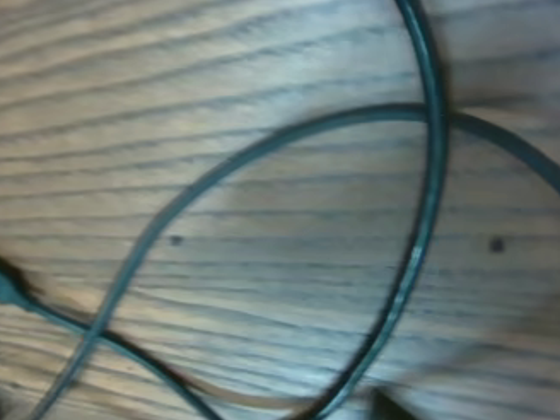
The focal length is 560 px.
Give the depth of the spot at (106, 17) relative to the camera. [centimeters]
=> 16.4 centimeters
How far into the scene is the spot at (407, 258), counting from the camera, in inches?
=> 6.4 inches
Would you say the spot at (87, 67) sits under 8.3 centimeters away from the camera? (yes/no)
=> No
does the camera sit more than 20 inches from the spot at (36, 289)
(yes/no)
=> No
